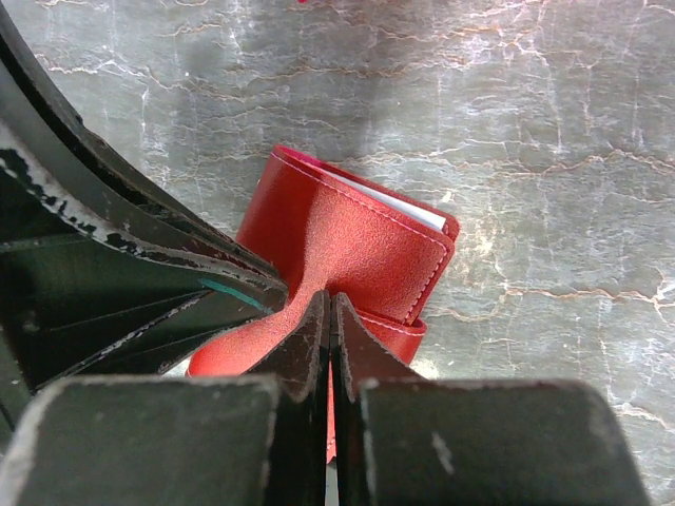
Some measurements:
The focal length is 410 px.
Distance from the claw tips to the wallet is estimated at 0.026 meters.
